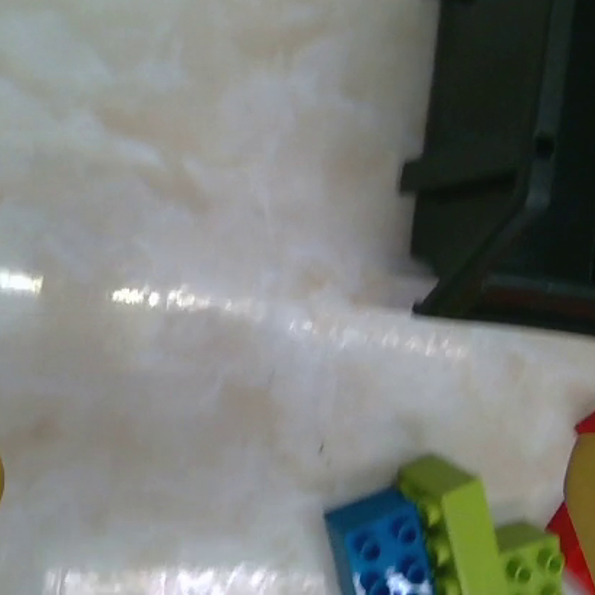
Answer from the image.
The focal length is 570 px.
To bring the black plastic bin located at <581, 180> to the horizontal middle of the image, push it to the left.
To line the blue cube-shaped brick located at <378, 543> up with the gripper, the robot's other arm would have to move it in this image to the left.
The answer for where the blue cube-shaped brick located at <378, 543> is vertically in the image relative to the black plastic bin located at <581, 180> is down.
